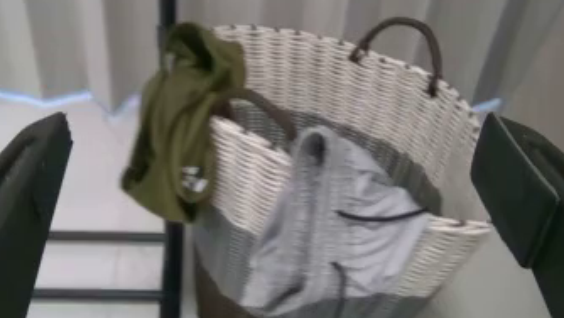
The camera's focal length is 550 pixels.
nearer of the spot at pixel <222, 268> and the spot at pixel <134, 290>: the spot at pixel <222, 268>
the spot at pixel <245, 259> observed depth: 730 mm
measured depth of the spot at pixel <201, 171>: 659 mm
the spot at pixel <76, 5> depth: 1307 mm
